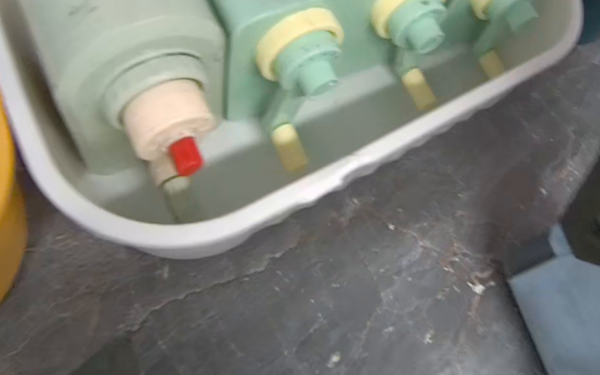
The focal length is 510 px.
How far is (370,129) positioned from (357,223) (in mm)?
44

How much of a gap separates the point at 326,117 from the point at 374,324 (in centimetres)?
9.2

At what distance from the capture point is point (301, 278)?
0.23 m

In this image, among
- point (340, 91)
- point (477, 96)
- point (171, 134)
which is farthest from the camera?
point (340, 91)

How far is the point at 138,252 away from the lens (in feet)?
0.75

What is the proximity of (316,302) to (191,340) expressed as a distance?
49mm

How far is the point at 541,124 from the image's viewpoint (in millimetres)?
274

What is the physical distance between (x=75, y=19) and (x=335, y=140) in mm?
127

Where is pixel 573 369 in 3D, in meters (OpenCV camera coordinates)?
(0.111, 0.068, 0.206)

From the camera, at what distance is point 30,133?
0.553 ft

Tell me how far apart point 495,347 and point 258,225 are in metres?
0.13

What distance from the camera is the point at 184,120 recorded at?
0.17 meters

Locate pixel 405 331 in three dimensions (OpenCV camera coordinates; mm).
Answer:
(47, 56, 229)

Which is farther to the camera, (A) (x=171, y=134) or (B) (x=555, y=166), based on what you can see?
(B) (x=555, y=166)

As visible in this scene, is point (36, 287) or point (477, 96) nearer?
point (477, 96)

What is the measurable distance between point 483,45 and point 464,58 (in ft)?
0.07

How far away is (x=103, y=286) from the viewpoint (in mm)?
222

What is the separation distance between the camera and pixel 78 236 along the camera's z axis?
0.744 ft

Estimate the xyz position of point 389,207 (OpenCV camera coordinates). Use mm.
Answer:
(44, 8, 247)

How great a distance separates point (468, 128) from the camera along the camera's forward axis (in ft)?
0.87

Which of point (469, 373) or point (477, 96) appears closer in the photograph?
point (477, 96)

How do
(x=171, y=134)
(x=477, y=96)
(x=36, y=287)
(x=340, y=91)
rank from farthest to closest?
1. (x=340, y=91)
2. (x=36, y=287)
3. (x=477, y=96)
4. (x=171, y=134)

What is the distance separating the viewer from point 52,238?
0.23m
